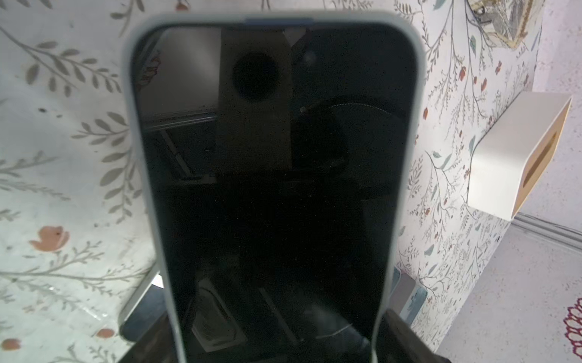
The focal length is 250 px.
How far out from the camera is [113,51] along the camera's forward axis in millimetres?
99

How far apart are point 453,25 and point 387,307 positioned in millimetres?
273

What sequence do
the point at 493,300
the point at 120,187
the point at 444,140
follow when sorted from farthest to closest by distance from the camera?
the point at 493,300, the point at 444,140, the point at 120,187

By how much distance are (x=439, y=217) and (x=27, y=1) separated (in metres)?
0.455

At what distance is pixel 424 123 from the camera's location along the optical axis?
0.908ft

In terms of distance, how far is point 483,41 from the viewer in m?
0.304

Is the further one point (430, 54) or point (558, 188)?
point (558, 188)

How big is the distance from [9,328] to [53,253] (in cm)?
3.6

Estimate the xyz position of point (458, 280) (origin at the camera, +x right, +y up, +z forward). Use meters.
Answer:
(0.382, -0.212, 0.607)

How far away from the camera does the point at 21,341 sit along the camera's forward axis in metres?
0.110

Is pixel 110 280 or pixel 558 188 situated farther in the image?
pixel 558 188

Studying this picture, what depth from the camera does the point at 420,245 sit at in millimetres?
383

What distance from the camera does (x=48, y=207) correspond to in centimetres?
10.1

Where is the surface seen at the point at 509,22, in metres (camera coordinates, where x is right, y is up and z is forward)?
(0.213, 0.146, 0.260)

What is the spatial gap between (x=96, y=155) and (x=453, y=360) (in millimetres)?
939

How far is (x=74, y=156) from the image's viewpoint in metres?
0.101

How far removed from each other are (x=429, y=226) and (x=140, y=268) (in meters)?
0.371

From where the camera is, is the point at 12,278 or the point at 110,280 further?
the point at 110,280

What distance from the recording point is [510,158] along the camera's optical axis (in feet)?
1.194

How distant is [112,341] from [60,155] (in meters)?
0.101

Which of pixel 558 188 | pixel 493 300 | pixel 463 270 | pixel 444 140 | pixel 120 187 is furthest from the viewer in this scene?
pixel 493 300

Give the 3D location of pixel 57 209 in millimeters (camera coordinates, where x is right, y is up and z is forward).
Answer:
(-99, -11, 103)

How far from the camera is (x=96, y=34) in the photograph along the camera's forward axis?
0.094 meters
